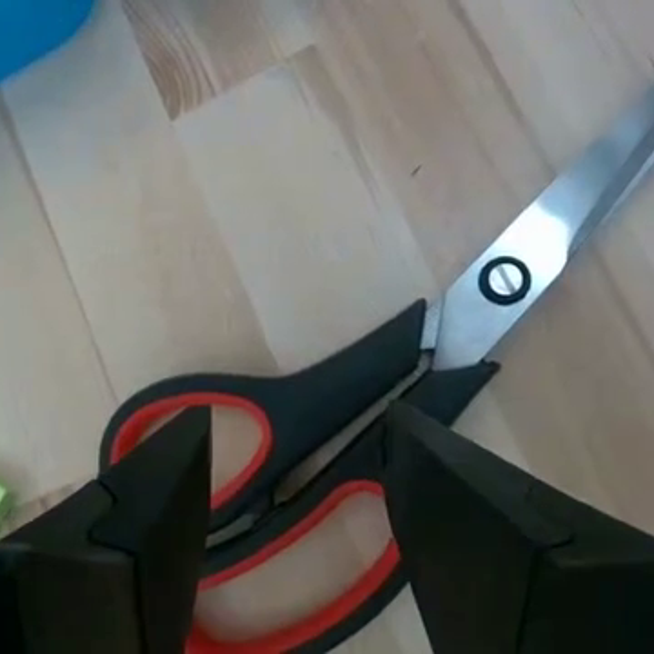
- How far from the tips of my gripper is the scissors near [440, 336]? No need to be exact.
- approx. 5cm
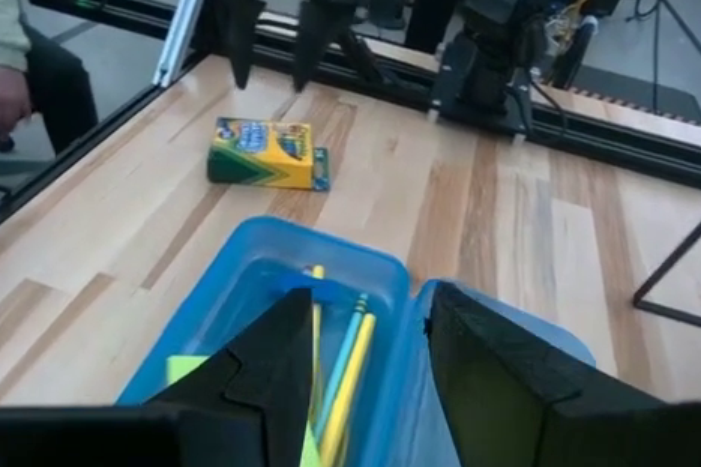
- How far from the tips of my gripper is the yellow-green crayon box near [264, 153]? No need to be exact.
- approx. 36cm
